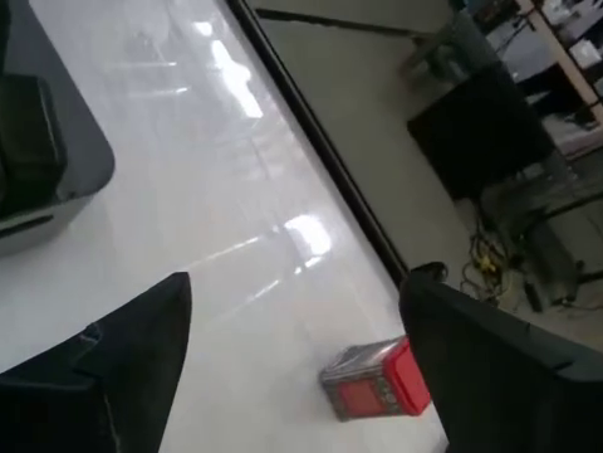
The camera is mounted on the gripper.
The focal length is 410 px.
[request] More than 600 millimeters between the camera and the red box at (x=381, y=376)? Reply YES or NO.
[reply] NO
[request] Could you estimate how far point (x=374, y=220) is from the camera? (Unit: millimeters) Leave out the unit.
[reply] 491
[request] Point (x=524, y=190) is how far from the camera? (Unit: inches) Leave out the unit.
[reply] 109.7
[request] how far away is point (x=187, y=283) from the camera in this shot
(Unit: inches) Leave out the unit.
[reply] 3.8
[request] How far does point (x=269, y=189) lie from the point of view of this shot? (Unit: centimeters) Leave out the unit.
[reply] 42.1
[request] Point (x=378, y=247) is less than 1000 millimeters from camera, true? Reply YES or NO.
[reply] YES
